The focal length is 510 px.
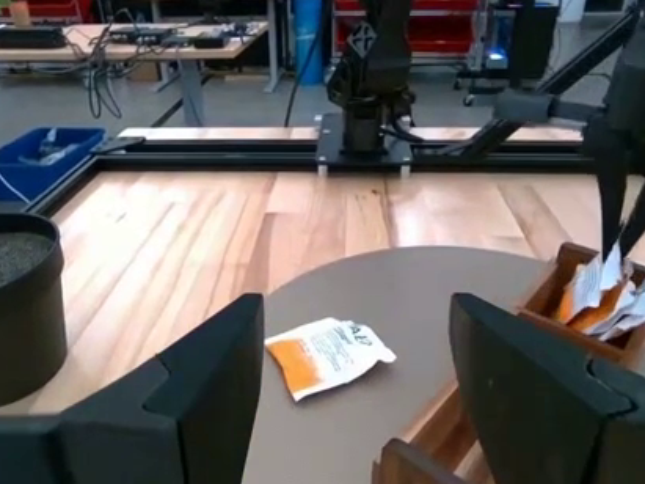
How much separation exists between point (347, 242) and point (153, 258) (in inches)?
7.70

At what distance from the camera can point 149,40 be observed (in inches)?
76.30

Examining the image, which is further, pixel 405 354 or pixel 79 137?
pixel 79 137

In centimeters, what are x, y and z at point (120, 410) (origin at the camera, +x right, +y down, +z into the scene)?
(-2.4, 2.0, 6.0)

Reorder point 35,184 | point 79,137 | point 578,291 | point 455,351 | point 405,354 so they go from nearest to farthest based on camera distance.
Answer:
point 455,351, point 578,291, point 405,354, point 35,184, point 79,137

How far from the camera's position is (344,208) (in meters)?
0.59

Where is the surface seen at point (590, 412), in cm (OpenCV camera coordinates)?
(3.2, 2.0, 6.1)

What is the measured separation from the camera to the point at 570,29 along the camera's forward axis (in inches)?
145.83

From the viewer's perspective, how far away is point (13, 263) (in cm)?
34.4

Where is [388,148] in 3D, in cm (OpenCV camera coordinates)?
(8.8, -12.6, 68.3)

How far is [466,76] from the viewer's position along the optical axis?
143.85 inches

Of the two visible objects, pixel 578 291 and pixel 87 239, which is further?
pixel 87 239

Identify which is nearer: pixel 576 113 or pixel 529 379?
pixel 529 379

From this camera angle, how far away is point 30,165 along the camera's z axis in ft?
7.78

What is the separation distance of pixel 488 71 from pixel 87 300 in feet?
12.09

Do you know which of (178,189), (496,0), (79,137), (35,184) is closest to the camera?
(178,189)

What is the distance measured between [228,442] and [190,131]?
30.45 inches

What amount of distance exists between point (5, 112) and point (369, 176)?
3.64 meters

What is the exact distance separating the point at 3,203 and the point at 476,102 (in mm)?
2934

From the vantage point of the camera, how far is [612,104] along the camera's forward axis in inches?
11.27

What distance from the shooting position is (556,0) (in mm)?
3619

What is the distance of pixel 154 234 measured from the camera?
0.54 metres

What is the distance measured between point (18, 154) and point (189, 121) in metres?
1.12
